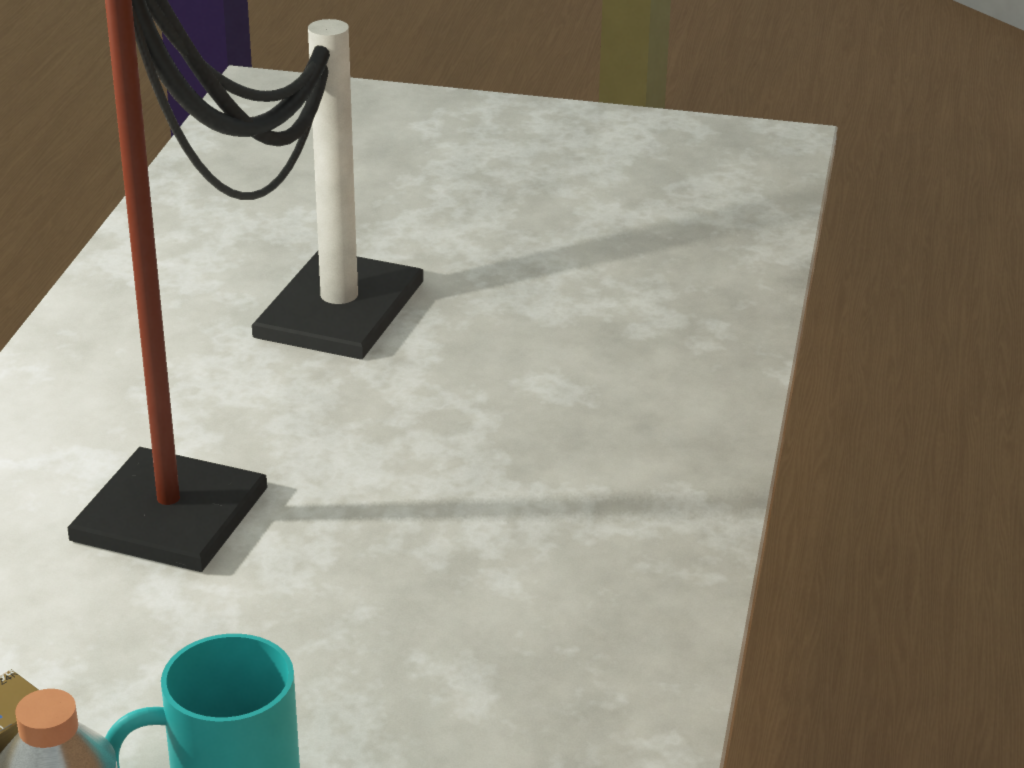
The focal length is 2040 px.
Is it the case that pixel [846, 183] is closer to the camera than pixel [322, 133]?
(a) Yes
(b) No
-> b
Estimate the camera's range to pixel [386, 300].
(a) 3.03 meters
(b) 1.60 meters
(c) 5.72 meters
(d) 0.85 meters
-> b
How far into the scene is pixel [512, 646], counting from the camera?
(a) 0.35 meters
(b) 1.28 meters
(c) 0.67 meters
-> b
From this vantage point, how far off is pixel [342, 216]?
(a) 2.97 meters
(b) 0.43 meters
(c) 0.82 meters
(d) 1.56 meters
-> d
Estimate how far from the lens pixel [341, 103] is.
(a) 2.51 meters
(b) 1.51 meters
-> b
